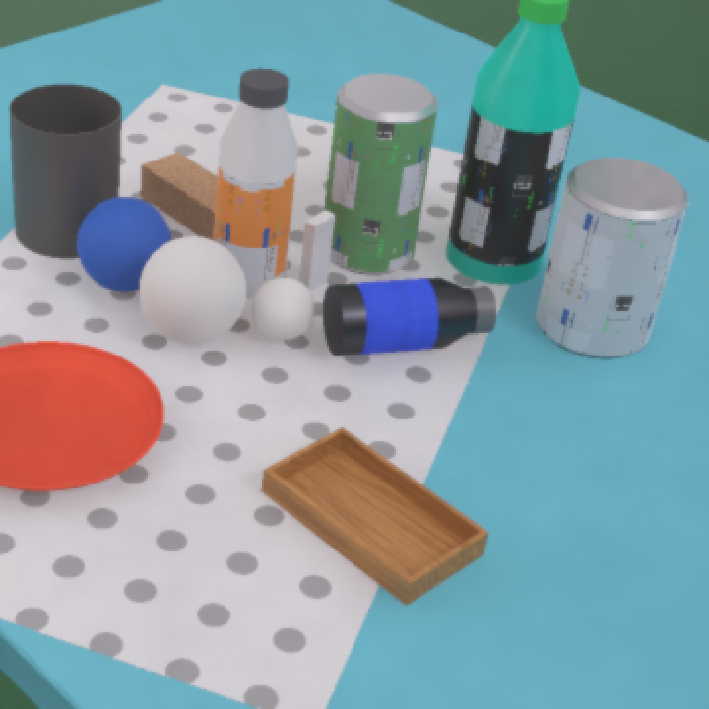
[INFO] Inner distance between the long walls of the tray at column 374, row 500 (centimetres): 5.5 centimetres
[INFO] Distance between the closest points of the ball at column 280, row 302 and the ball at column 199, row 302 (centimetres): 0.7 centimetres
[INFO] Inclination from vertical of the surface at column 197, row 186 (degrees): 89 deg
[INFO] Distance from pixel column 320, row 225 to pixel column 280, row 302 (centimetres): 7.3 centimetres
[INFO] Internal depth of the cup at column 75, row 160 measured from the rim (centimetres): 8.8 centimetres
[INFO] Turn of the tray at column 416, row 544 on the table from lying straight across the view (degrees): 45 deg
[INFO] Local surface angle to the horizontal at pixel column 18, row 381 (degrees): 1 deg
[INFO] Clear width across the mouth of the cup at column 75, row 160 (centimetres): 7.2 centimetres
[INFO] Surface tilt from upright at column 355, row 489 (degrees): 90 deg
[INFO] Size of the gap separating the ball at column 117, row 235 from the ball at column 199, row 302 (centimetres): 0.6 centimetres
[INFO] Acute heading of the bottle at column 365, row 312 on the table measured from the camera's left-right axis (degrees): 16 deg
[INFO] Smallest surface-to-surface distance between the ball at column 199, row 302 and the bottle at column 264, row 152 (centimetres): 1.9 centimetres
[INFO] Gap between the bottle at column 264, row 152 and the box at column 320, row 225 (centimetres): 1.0 centimetres
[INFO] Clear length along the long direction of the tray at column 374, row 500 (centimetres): 10.4 centimetres
